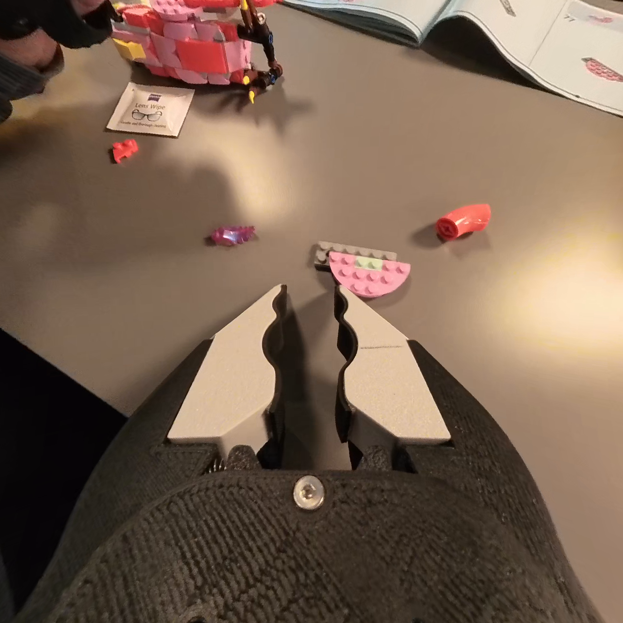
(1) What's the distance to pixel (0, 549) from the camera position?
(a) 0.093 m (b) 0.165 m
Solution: (b)
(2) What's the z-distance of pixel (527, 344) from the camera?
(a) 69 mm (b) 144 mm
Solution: (b)
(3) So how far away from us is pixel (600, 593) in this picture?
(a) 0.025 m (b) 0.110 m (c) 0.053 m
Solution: (b)
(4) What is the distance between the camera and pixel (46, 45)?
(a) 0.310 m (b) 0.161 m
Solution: (b)
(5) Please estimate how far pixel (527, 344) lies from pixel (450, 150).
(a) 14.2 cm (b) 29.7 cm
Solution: (a)
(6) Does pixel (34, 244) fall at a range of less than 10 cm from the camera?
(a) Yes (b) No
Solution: (b)
